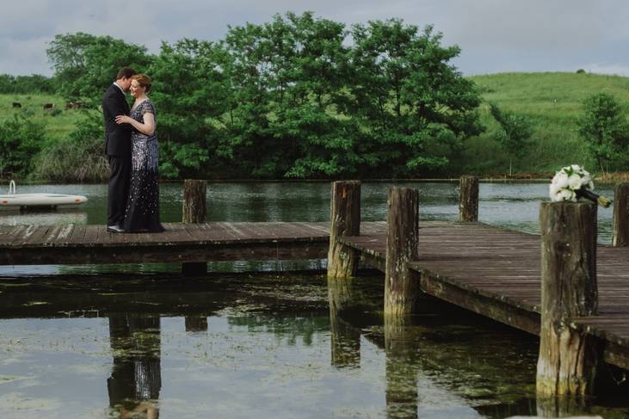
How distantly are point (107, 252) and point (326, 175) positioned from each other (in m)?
42.3

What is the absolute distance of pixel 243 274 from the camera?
1536cm

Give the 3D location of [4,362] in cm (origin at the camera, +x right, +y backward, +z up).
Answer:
(-270, -872, -133)

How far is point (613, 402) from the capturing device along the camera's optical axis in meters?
7.48

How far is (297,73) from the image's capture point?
176ft

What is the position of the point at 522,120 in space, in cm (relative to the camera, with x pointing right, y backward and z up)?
(1168, -5745, 497)

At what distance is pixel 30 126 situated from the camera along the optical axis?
54.5m

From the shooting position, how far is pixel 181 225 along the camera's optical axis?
1555cm

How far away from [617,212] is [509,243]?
1380 millimetres

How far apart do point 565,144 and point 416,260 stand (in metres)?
48.3

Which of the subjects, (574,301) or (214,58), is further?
(214,58)

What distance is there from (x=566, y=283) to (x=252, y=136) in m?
46.4

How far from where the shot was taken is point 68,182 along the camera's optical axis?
159 ft

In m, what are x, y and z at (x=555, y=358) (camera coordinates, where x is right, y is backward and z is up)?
(1.75, -7.41, -1.08)

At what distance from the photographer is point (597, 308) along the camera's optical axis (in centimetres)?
752

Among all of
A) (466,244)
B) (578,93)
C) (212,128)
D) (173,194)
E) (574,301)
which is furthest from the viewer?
(578,93)

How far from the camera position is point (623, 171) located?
175ft

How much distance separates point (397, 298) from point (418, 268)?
522 mm

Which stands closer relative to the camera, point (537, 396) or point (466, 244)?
point (537, 396)

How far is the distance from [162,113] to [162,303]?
3966 cm

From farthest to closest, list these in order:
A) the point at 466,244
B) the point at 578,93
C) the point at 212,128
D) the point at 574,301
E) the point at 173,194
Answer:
the point at 578,93, the point at 212,128, the point at 173,194, the point at 466,244, the point at 574,301

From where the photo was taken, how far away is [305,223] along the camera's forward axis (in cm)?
1614

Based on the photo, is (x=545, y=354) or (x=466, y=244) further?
(x=466, y=244)
